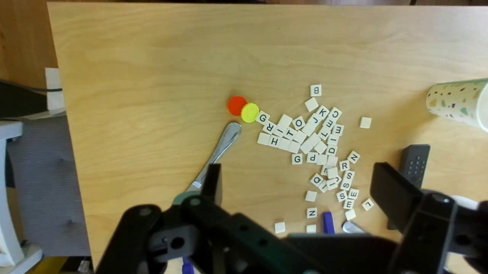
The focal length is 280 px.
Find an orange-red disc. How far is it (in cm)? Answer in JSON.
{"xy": [236, 105], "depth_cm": 44.1}
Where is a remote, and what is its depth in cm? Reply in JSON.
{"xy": [415, 164], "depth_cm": 51.4}
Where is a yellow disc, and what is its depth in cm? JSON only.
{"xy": [250, 113], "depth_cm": 44.8}
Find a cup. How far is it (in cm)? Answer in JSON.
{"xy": [455, 103], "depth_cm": 44.3}
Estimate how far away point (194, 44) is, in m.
0.424
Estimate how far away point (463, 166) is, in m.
0.557
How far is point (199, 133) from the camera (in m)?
0.452
